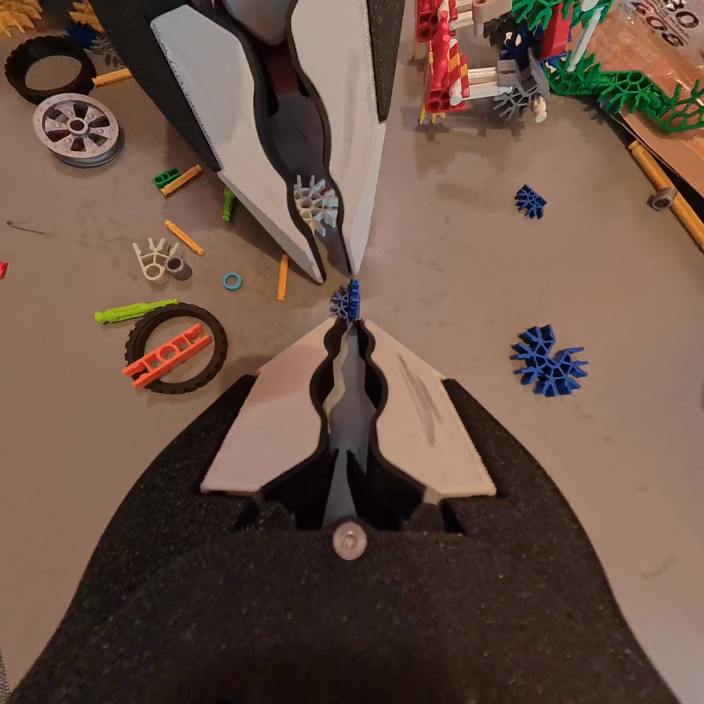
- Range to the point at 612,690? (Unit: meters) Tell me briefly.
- Relative to the camera, the point at 612,690 sits at a depth of 0.037 m.
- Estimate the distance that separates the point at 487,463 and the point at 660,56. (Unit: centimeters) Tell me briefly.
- The 3D distance between the point at 487,463 and the point at 660,56 comes to 29.8 cm.
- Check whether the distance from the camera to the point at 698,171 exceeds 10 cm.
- Yes
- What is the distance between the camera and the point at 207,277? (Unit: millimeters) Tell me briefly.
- From the lens, the point at 207,277 is about 157 mm away.
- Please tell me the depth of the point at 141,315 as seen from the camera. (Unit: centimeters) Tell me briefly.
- In camera coordinates, the point at 141,315 has a depth of 14.7 cm.
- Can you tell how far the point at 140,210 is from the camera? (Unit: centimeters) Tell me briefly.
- The z-distance from the camera to the point at 140,210 is 16.2 cm.
